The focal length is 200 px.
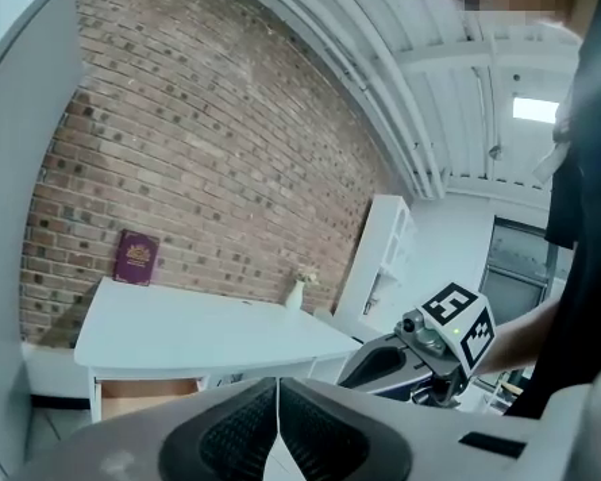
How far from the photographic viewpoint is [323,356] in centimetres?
80.2

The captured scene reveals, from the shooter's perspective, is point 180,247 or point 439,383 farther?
point 180,247

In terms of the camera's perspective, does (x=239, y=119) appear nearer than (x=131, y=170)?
No

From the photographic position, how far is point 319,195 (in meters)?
1.491

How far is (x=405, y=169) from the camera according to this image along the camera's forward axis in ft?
7.878

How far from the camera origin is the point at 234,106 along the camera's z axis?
3.157ft

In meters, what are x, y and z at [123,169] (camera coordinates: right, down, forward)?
(-0.702, -0.326, 0.658)

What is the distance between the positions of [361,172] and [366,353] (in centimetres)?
183.0

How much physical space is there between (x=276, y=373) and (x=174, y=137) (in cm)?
124.0

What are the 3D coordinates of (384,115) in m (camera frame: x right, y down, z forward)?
(0.755, -1.131, 1.721)

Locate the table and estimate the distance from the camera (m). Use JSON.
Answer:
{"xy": [200, 334], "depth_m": 0.549}

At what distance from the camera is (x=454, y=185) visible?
100.60 inches

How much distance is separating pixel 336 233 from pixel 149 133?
1.417 m

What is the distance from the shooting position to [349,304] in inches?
68.39

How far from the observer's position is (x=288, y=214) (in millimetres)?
1314

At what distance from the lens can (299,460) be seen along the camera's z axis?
0.061m

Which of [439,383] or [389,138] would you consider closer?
[439,383]

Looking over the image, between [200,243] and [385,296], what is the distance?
2.026 m
